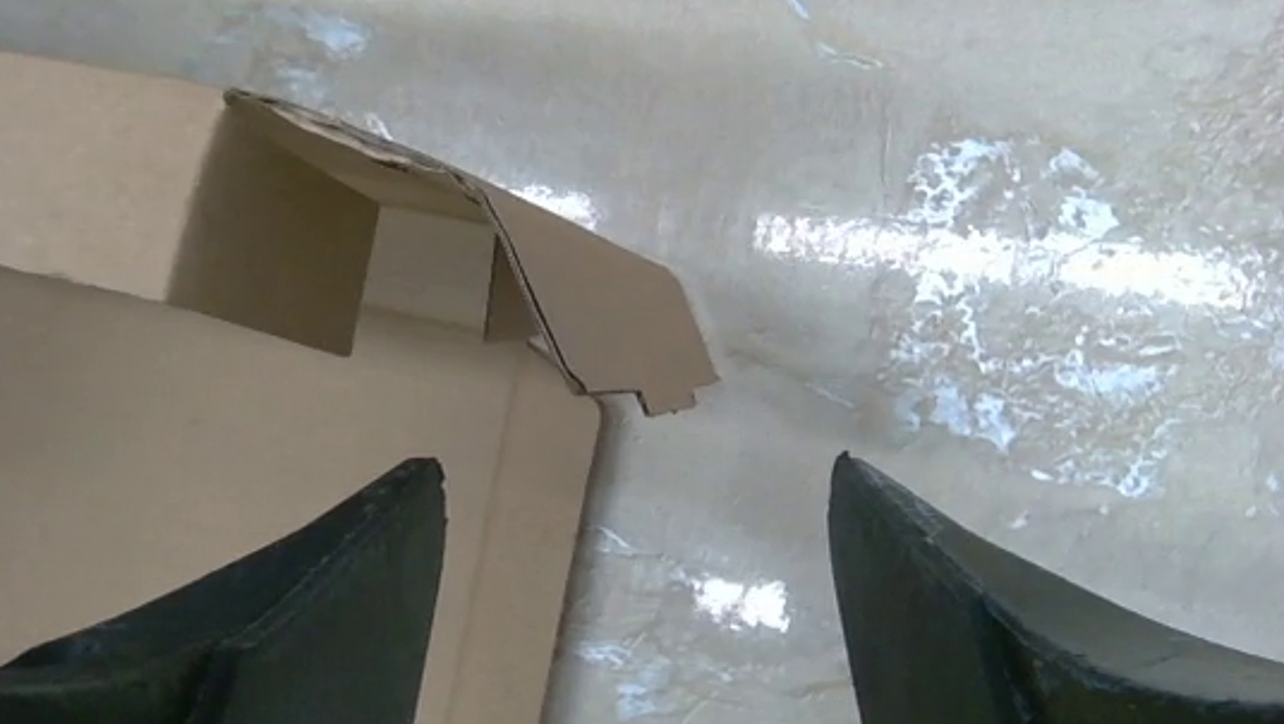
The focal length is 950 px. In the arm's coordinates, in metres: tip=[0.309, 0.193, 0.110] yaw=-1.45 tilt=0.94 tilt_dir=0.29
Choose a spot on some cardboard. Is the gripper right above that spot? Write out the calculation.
Cardboard: at (77, 444)
Spot straight below the gripper: (721, 449)
Error right in the picture ≈ -0.196 m
Error up in the picture ≈ -0.001 m
Picture right, in the arm's axes = (cos(yaw), sin(yaw)) = (cos(-1.45), sin(-1.45)) = (0.121, -0.993)
Picture up, in the arm's axes = (-sin(yaw), cos(yaw)) = (0.993, 0.121)
Move = error right × picture right + error up × picture up = -0.196 × (0.121, -0.993) + (-0.001) × (0.993, 0.121) = (-0.025, 0.195) m
Target = tip + move = (0.309, 0.193) + (-0.025, 0.195) = (0.284, 0.388) m
Length of the move = √((-0.025)² + 0.195²) = 0.197 m
Lined up (within 0.02 m)? 0.197 ≥ 0.02, so no
